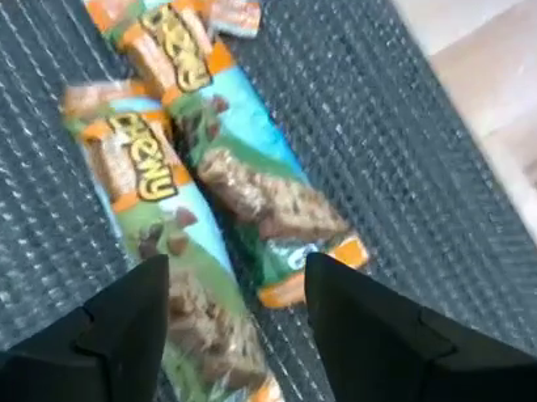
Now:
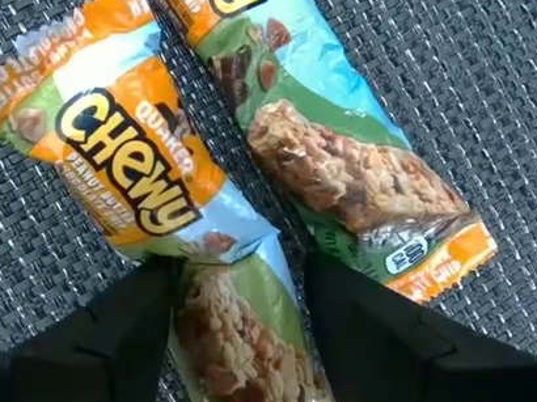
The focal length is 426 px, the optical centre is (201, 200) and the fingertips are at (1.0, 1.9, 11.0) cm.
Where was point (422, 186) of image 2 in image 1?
[313, 209]
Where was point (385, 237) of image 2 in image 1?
[287, 243]
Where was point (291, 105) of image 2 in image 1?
[228, 150]
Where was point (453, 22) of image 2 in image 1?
[355, 85]
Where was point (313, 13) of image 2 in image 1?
[247, 90]
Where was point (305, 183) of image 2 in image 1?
[234, 203]
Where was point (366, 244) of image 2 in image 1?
[274, 248]
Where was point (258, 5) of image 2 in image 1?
[207, 86]
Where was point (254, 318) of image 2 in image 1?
[215, 301]
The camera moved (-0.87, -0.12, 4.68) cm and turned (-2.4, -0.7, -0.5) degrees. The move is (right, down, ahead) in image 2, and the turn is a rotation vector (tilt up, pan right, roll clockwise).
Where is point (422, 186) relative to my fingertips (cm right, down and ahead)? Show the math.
In image 1: (313, 209)
Lens distortion: small
Corrected for the turn = (313, 209) rotated by (2.4, 0.7, 0.5) degrees = (319, 192)
Disparity in x = 319 - 422 = -103 px
Pixels from centre = 319 - 201 = 118 px
Depth = (focal length * move right - pixels from centre * move ahead) / disparity = (426 * (-0.87) - 118 * 4.68) / (-103) = (-370.62 - 552.24) / (-103) = -922.86 / (-103) = 9.0 cm
Right of the camera = (x - centre x) * depth / focal length = (422 - 201) * 9.0 / 426 = 4.7 cm
Down from the camera = (y - centre y) * depth / focal length = (186 - 200) * 9.0 / 426 = -0.3 cm
From the fingertips = (right, down, depth) - fingertips = (4.7, -0.3, 9.0) - (1.0, 1.9, 11.0) = (3.7, -2.2, -2.0) cm
Would closing now pinch that exact spot? no
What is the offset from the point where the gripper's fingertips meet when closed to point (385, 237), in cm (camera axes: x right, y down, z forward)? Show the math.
In image 1: (287, 243)
Lens distortion: small
Corrected for the turn = (287, 243) rotated by (2.4, 0.7, 0.5) degrees = (292, 226)
Disparity in x = 292 - 385 = -93 px
Pixels from centre = 292 - 201 = 91 px
Depth = (focal length * move right - pixels from centre * move ahead) / disparity = (426 * (-0.87) - 91 * 4.68) / (-93) = (-370.62 - 425.88) / (-93) = -796.5 / (-93) = 8.6 cm
Right of the camera = (x - centre x) * depth / focal length = (385 - 201) * 8.6 / 426 = 3.7 cm
Down from the camera = (y - centre y) * depth / focal length = (237 - 200) * 8.6 / 426 = 0.7 cm
From the fingertips = (right, down, depth) - fingertips = (3.7, 0.7, 8.6) - (1.0, 1.9, 11.0) = (2.7, -1.2, -2.4) cm
Would closing now pinch that exact spot? no
